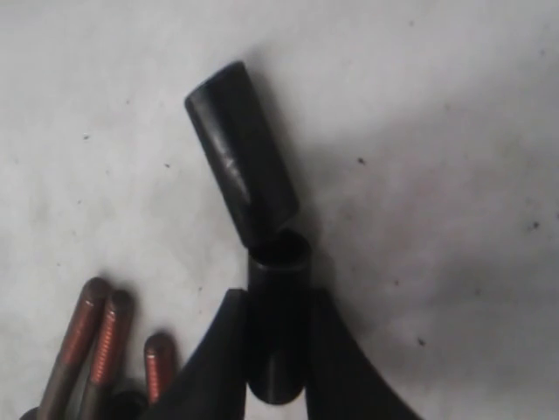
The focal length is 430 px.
Depth of the black sleeve seen at (279,258) from the viewer? Report lengths in centimetres.
Answer:
roughly 10.7 cm
Depth of the spot at pixel (245,244) from the viewer? Report lengths in centimetres.
Answer:
roughly 10.8 cm
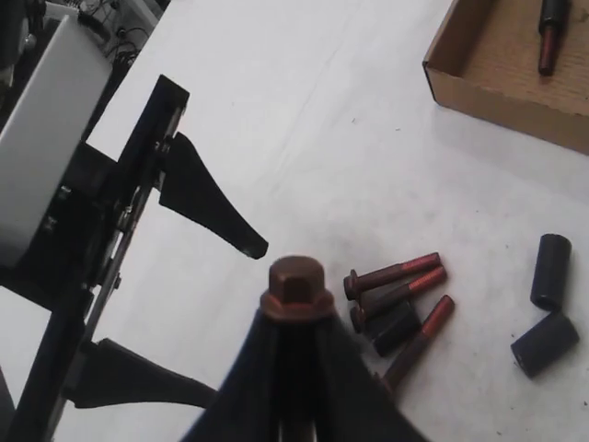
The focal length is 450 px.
Depth of the bolt seen at (294,285) from the viewer? Report lengths in centimetres.
Answer:
roughly 10.6 cm
Depth of the spot at pixel (247,51) from the viewer? Report lengths in centimetres.
Answer:
roughly 54.0 cm
